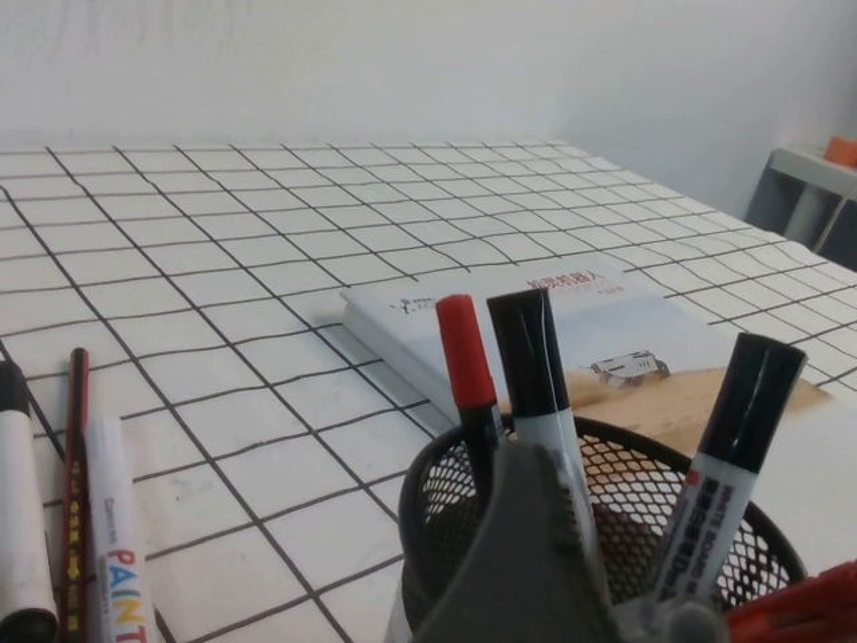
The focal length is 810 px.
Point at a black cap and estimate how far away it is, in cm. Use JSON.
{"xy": [763, 371], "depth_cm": 18.4}
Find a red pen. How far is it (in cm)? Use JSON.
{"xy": [474, 394], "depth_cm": 18.8}
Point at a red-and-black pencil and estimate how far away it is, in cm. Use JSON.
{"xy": [75, 503], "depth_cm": 27.9}
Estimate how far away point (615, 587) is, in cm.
20.6
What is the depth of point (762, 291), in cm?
61.9
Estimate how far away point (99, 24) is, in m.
0.586
